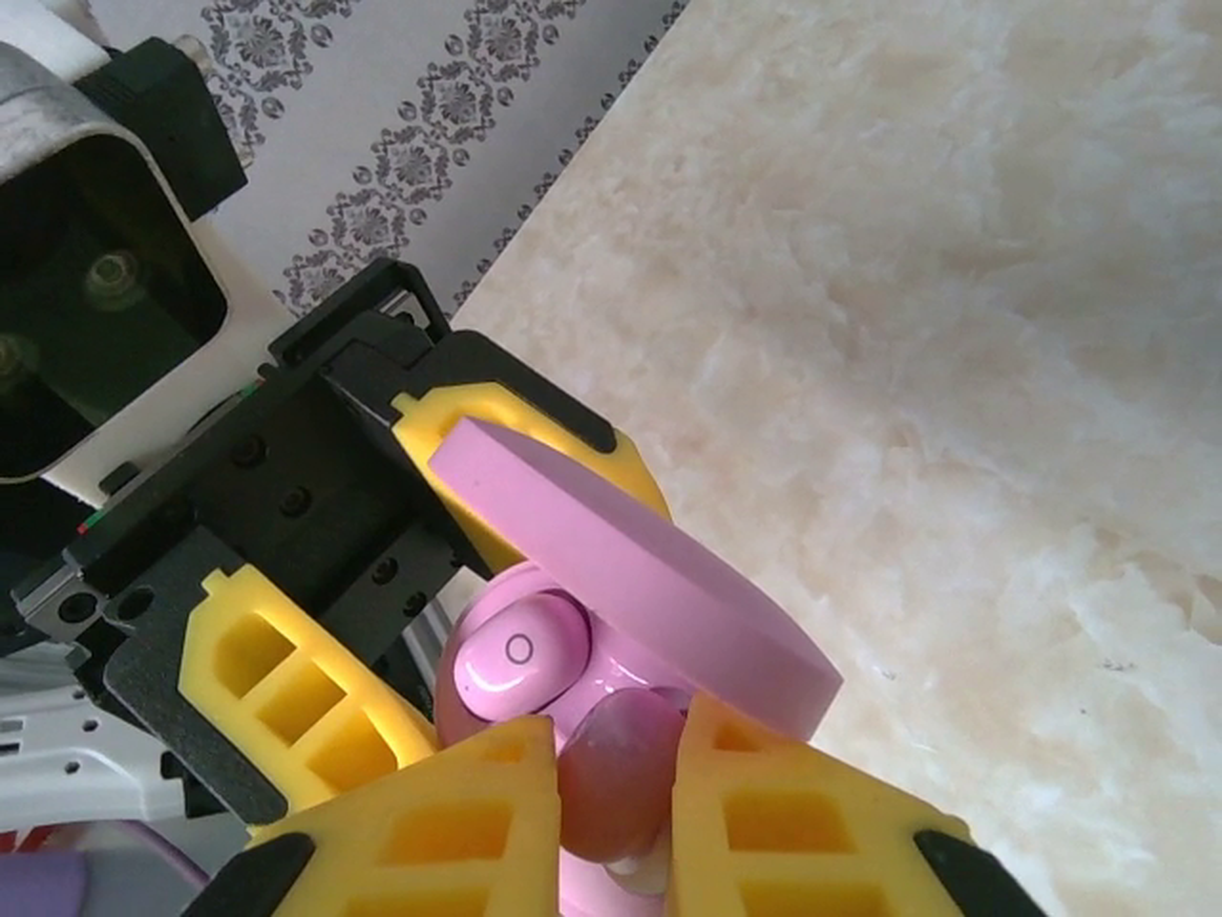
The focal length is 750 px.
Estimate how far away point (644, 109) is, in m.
0.560
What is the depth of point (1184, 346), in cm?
30.0
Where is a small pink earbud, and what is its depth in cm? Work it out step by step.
Location: (527, 654)
Edge pixels: (494, 618), (553, 697)
Span in the image = sqrt((553 - 494)**2 + (697 - 618)**2) = 99 px
Real span ~ 1.4 cm
Depth = focal length * real span / span in the image = 750 * 1.4 / 99 = 10.6 cm
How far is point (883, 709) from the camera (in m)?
0.322
